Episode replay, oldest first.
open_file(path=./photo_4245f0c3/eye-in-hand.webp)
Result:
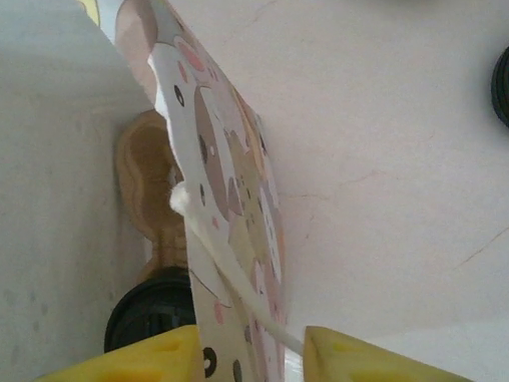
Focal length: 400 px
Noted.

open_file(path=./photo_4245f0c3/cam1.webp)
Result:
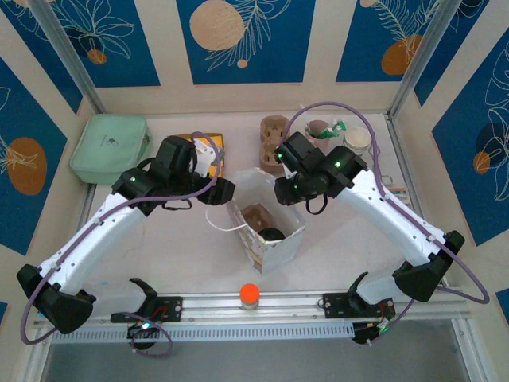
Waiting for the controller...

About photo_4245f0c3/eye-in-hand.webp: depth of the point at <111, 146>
It's roughly 0.304 meters from the lens.
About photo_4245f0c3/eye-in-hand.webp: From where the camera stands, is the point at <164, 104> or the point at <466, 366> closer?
The point at <164, 104>.
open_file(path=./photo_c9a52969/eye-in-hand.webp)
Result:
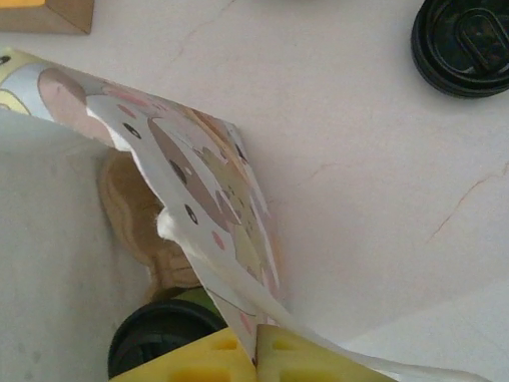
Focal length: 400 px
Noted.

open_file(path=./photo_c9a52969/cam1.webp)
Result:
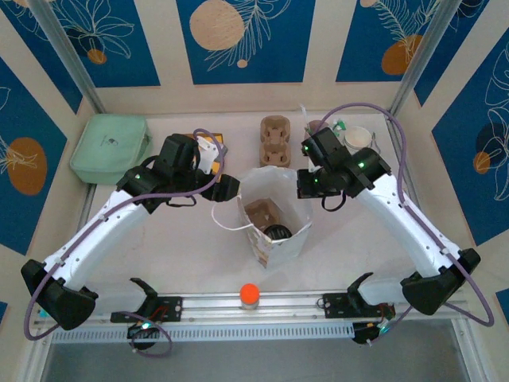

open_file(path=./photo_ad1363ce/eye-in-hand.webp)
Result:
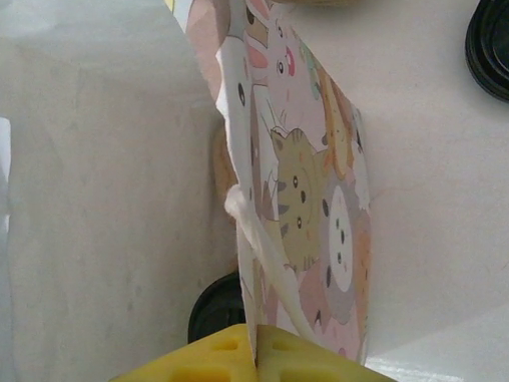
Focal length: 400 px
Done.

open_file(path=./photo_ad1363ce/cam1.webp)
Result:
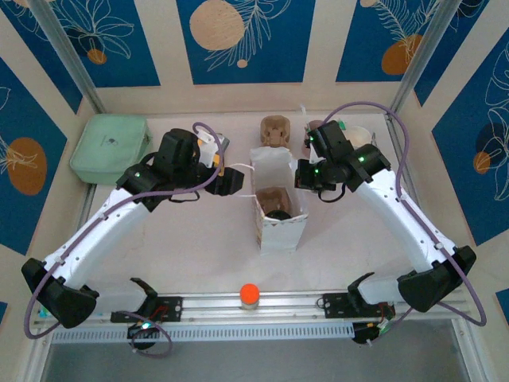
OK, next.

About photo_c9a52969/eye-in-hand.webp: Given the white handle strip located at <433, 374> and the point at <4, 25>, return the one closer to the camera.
the white handle strip located at <433, 374>
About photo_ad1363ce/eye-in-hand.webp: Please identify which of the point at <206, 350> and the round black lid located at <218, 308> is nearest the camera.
I'd say the point at <206, 350>.
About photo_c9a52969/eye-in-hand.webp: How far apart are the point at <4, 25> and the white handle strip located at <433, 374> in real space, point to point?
Around 0.494 meters.
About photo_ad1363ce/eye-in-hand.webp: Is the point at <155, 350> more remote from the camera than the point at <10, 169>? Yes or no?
yes
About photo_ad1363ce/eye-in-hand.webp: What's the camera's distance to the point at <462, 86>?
Roughly 0.295 meters from the viewpoint.
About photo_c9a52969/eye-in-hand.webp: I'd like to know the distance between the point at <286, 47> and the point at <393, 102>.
Estimated: 0.102 meters.
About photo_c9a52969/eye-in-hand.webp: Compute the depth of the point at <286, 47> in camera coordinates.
The point at <286, 47> sits about 0.339 meters away.
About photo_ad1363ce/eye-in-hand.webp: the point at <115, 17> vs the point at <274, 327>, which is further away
The point at <115, 17> is further away.
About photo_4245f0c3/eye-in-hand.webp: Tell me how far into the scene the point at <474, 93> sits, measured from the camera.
Maybe 0.320 meters.
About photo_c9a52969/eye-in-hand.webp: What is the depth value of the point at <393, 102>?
About 0.321 meters.
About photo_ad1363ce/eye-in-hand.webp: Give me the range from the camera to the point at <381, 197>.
0.316 meters, roughly.
